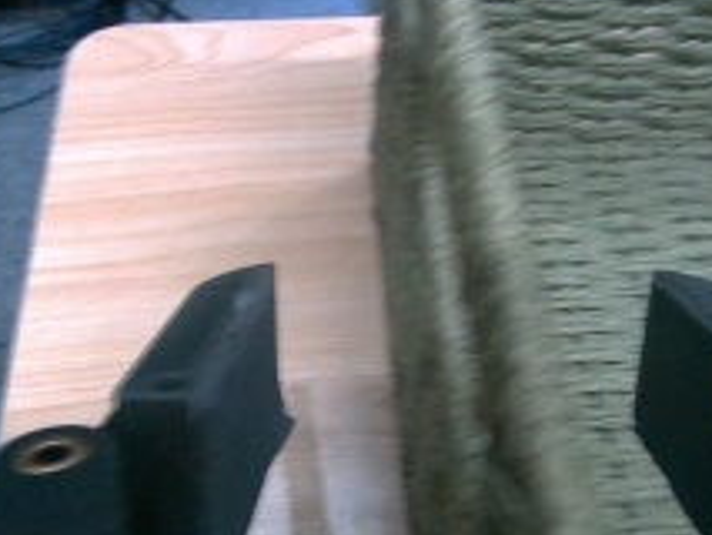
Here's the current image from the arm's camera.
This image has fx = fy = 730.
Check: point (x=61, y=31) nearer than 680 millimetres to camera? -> no
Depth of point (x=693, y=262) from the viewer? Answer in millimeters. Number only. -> 238
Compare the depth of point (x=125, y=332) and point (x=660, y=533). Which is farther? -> point (x=125, y=332)
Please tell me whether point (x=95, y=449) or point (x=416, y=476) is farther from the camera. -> point (x=416, y=476)
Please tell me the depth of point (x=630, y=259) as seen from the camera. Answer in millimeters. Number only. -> 238
